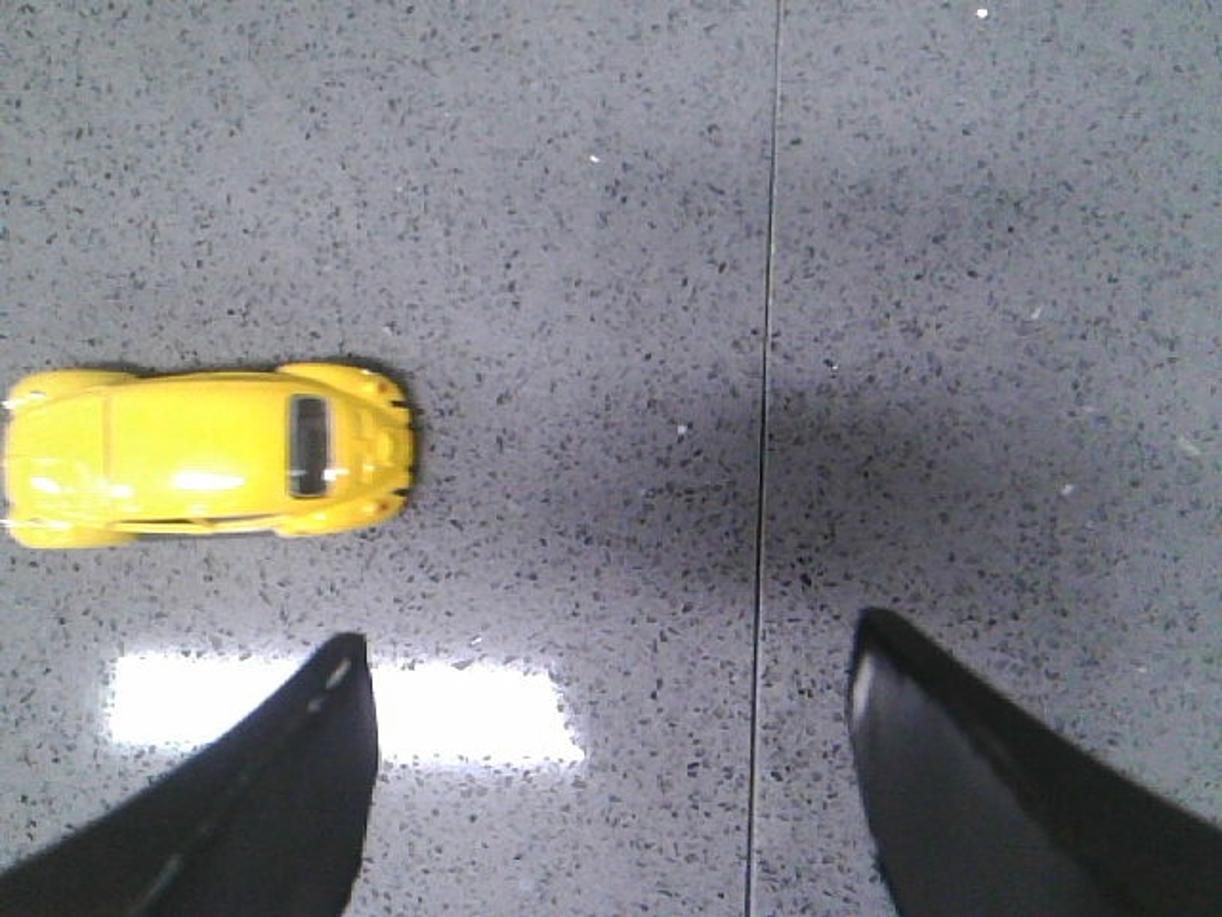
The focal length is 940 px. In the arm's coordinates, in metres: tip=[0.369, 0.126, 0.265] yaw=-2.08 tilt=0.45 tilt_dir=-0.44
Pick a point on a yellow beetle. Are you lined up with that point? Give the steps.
Yellow beetle: pixel (294, 449)
Where the gripper would land: (644, 597)
Gap right in the image: about -0.089 m
Gap up in the image: about 0.042 m
Image right, in the arm's axes = (cos(yaw), sin(yaw)) = (cos(-2.08), sin(-2.08)) = (-0.487, -0.873)
Image up, in the arm's axes = (-sin(yaw), cos(yaw)) = (0.873, -0.487)
Move = gap right * image right + gap up * image up = -0.089 * (-0.487, -0.873) + 0.042 * (0.873, -0.487) = (0.080, 0.057) m
New position = tip + move = (0.369, 0.126) + (0.080, 0.057) = (0.449, 0.183) m
Distance to move = sqrt(0.080^2 + 0.057^2) = 0.098 m
Lined up (within 0.02 m)? 0.098 >= 0.02, so no
